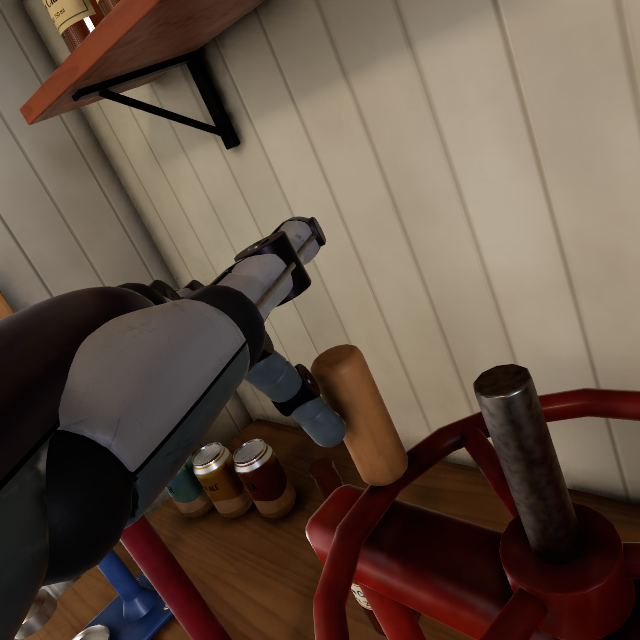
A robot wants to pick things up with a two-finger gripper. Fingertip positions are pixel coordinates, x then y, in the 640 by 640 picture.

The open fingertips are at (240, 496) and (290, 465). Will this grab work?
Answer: No

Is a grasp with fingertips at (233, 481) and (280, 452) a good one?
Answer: Yes

